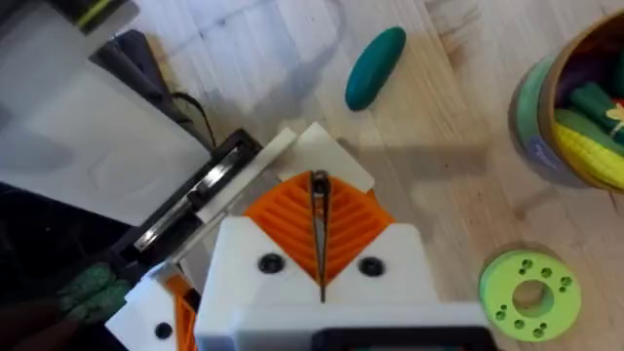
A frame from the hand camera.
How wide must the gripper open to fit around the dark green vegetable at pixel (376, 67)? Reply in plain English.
About 3.4 cm.

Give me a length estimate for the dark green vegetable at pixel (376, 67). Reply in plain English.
Looks like 9.1 cm.

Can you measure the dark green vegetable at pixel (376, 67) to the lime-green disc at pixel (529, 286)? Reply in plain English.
Around 26.9 cm, point to point.

